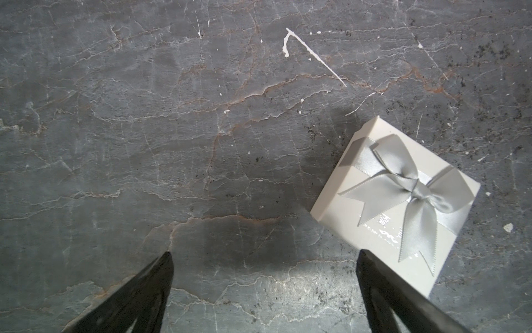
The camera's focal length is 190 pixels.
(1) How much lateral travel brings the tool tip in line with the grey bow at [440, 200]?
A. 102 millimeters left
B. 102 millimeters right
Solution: B
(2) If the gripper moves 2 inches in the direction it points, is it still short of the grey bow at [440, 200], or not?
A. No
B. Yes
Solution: A
